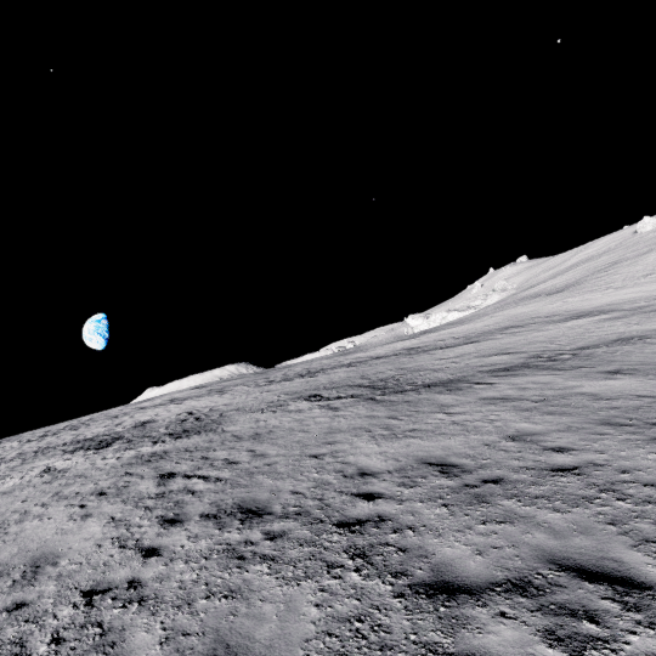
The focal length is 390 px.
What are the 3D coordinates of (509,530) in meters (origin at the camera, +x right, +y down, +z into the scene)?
(2.62, 2.95, 5.63)

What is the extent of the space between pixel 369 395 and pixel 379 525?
11845 mm

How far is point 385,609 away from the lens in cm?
449

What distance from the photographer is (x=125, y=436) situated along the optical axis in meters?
22.3

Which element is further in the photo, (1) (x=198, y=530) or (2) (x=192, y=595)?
(1) (x=198, y=530)

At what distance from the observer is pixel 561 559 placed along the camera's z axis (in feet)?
15.8

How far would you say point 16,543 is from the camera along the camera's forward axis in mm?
8603

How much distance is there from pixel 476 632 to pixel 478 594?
559mm

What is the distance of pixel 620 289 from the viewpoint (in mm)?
37741

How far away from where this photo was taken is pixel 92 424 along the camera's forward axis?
38741 mm

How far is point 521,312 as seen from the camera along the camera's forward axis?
4219cm

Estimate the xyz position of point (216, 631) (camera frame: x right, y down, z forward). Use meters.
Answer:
(-1.35, 3.68, 4.58)

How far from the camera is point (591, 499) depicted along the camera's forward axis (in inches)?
240

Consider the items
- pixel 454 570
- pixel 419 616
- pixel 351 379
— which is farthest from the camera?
pixel 351 379

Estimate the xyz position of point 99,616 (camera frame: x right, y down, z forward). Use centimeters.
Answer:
(-323, 408, 530)

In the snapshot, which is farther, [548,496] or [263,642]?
[548,496]

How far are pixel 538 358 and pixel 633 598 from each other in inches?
648

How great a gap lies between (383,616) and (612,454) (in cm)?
582

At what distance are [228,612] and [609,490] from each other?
19.8 ft

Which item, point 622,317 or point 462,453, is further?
point 622,317

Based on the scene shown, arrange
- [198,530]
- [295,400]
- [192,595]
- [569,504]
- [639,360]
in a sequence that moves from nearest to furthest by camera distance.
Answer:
[192,595]
[569,504]
[198,530]
[639,360]
[295,400]

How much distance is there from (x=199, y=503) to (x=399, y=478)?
15.0 ft

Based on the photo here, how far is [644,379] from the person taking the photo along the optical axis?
12.3m
